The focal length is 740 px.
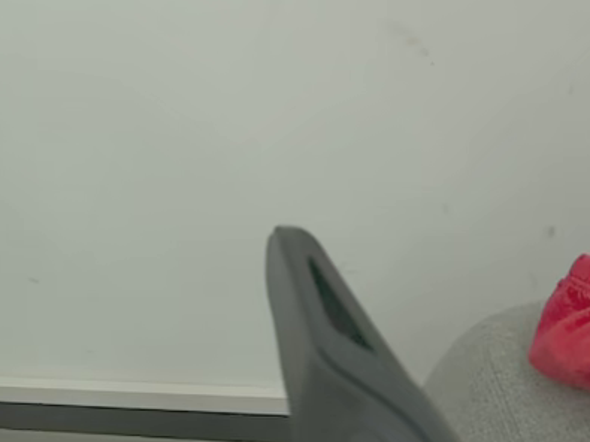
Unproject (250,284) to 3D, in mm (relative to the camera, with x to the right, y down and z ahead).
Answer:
(-44, 61, 712)

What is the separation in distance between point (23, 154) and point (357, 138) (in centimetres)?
30.1

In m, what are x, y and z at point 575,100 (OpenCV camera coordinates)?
(0.219, -0.097, 0.638)

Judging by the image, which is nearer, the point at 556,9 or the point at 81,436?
the point at 556,9

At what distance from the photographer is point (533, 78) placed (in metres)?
0.629

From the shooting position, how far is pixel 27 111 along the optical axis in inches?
24.58

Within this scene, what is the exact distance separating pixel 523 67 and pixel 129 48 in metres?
0.318

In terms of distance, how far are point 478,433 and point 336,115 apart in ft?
1.040

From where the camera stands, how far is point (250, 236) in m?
0.687

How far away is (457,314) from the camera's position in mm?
730

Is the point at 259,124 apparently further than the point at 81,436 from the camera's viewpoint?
No

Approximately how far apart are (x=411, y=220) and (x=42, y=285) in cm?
35.9

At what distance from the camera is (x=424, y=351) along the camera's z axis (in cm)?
74.9

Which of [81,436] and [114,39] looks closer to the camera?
[114,39]

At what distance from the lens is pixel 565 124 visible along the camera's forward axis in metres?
0.647

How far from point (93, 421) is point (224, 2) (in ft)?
1.538

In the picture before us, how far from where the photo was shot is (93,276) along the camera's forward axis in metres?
0.703

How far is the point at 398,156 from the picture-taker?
65.5 cm

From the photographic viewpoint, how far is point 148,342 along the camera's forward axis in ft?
2.429

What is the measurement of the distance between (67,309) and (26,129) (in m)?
0.197

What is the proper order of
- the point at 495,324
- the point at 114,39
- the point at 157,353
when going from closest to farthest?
the point at 495,324 → the point at 114,39 → the point at 157,353

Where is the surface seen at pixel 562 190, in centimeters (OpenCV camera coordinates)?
(21.9, -2.7, 67.4)

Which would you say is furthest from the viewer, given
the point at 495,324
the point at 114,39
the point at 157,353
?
the point at 157,353
